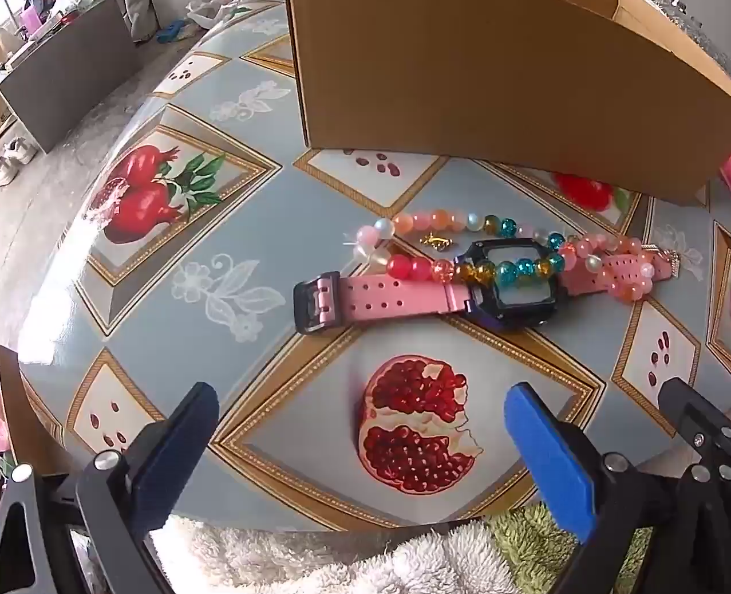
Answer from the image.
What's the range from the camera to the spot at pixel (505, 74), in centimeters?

Somewhere near 13.0 centimeters.

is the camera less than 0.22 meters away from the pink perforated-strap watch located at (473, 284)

yes

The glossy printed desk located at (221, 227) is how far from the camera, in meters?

About 0.168 meters from the camera.

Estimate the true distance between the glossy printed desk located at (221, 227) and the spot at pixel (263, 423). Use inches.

They're about 3.9 inches apart.

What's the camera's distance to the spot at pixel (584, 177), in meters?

About 0.188 meters from the camera.

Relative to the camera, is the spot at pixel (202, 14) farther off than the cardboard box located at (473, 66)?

yes

